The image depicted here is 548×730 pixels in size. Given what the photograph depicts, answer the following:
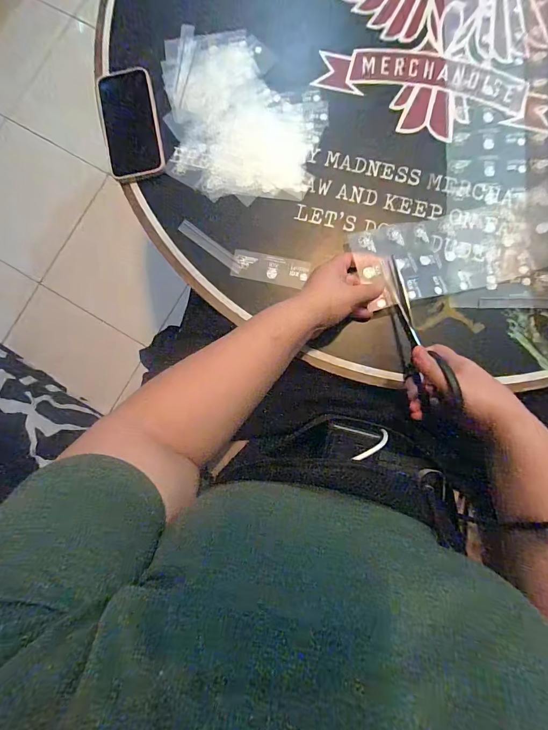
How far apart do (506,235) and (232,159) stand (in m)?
0.374

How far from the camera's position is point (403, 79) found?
472 millimetres

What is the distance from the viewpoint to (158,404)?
12.45 inches

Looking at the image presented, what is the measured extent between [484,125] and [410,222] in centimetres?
17.0

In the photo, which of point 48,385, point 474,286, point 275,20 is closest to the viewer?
point 474,286

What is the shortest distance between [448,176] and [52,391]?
3.306 ft

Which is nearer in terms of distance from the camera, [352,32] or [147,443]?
[147,443]

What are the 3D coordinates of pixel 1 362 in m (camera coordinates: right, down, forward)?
(-0.745, -0.007, 0.945)

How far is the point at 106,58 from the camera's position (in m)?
0.490

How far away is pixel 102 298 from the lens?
1.148 meters

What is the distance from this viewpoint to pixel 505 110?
46.1 centimetres

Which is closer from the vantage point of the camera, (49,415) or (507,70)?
(507,70)

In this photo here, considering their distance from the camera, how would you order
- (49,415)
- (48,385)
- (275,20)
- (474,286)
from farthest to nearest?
1. (48,385)
2. (49,415)
3. (275,20)
4. (474,286)

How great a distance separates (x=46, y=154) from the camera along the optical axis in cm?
122.8

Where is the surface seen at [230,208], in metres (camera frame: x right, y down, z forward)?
(-0.059, -0.212, 0.469)

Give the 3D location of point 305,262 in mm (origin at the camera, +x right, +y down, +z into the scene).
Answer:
(42, -136, 459)

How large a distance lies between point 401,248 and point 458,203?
4.19 inches

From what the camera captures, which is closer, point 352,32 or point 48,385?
point 352,32

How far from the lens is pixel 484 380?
36.6cm

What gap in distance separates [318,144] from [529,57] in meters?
0.304

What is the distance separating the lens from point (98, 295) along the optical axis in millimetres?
1139

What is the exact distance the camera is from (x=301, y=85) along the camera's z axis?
1.562 ft

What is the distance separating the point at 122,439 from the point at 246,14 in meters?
0.603
